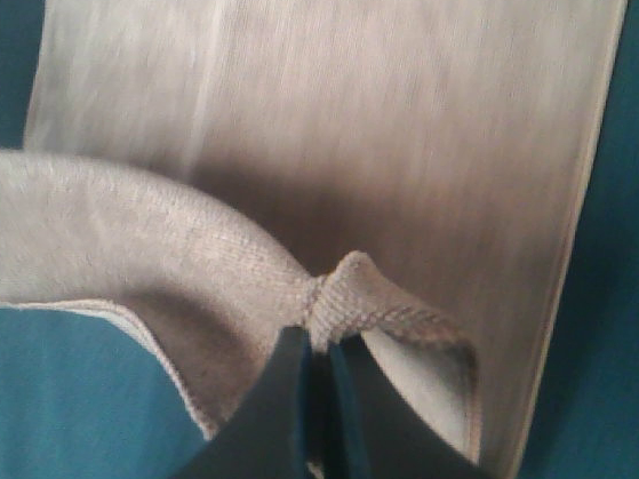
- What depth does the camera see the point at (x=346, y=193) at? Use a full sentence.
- The distance from the camera to the point at (x=346, y=193) is 24.6 cm.
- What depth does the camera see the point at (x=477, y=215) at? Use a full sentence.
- The distance from the camera to the point at (x=477, y=215) is 21.8 cm.
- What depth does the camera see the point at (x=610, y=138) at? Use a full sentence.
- The distance from the camera to the point at (x=610, y=138) is 19.5 cm.
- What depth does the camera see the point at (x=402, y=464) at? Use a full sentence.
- The distance from the camera to the point at (x=402, y=464) is 7.1 cm.
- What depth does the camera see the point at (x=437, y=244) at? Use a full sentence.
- The distance from the camera to the point at (x=437, y=244) is 22.6 cm.
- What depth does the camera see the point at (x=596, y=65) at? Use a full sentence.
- The distance from the camera to the point at (x=596, y=65) is 19.7 cm.
